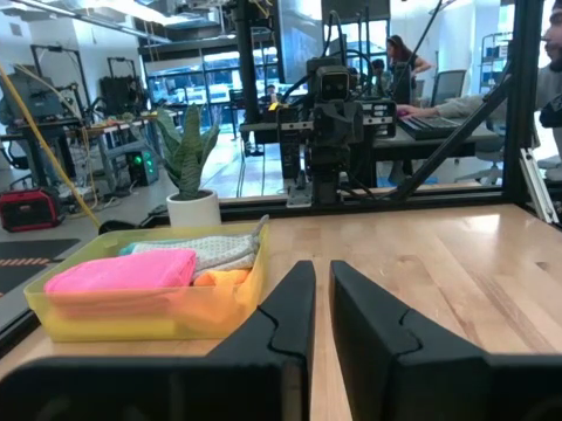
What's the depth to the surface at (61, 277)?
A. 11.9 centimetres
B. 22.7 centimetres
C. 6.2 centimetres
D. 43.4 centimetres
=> D
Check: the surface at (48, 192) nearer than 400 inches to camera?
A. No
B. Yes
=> B
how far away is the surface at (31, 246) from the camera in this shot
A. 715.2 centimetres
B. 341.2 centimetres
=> B
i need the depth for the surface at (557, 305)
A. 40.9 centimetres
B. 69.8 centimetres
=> A
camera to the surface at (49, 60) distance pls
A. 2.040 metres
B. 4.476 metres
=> B
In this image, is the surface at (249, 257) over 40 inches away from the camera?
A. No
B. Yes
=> A
